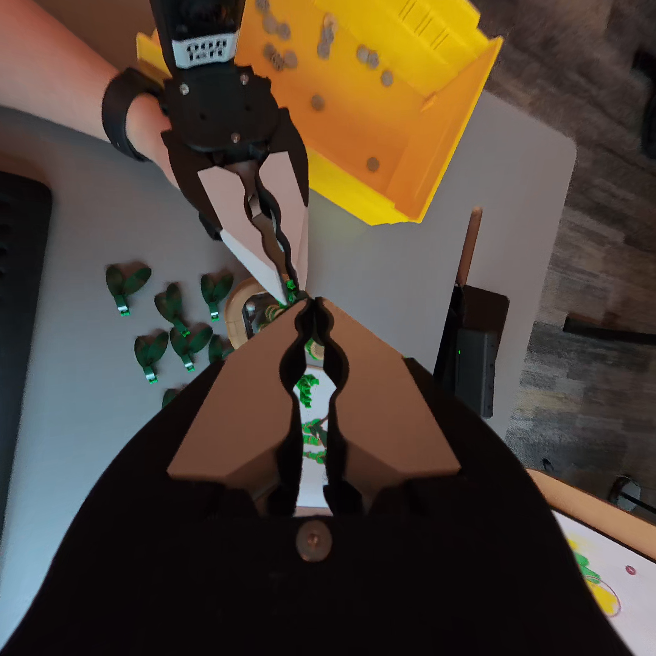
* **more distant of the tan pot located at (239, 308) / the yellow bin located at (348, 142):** the yellow bin
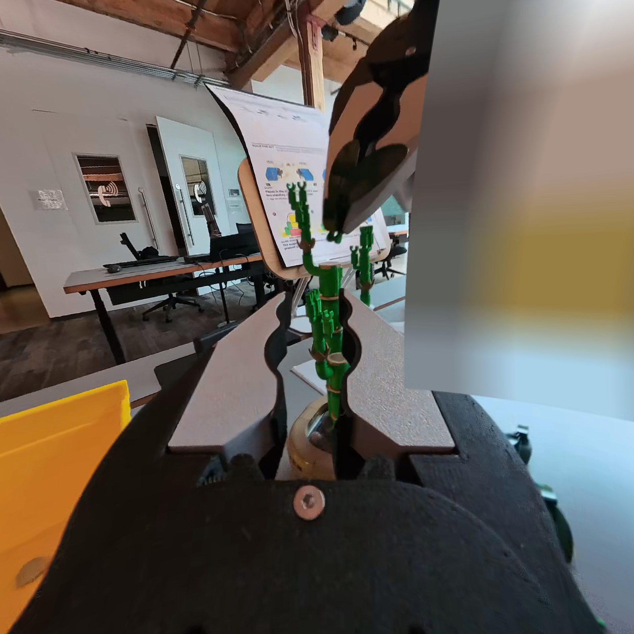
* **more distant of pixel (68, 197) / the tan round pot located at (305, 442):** pixel (68, 197)
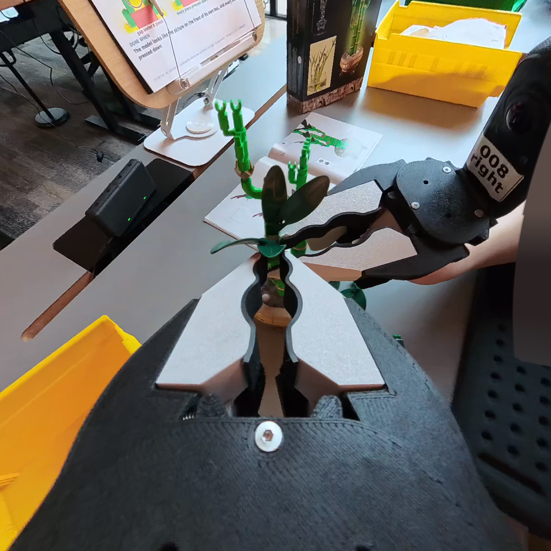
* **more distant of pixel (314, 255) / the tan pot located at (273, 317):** the tan pot located at (273, 317)
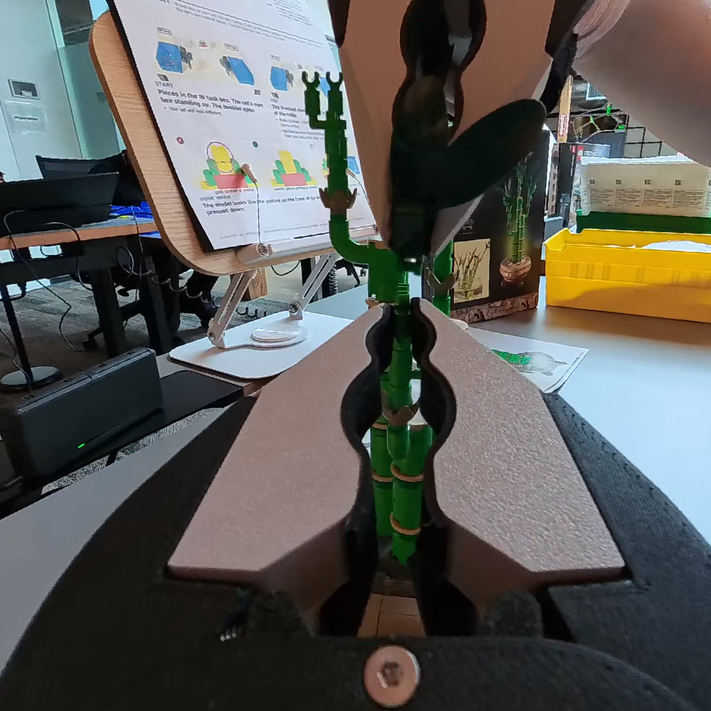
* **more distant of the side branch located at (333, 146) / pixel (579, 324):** pixel (579, 324)
